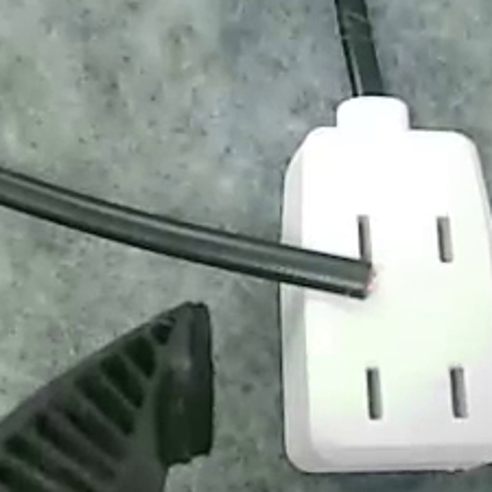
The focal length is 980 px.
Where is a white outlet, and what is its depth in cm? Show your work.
Location: (401, 313)
Endpoints: (389, 98), (402, 469)
Span in pixels = √((402 − 389)² + (469 − 98)²) = 371 px
Actual span ≈ 5.6 cm
Distance from the camera = focal length × actual span / span in pixels = 980 × 5.6 / 371 = 14.8 cm
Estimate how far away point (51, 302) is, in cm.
14.9
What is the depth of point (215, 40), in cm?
16.3
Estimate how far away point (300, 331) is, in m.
0.139
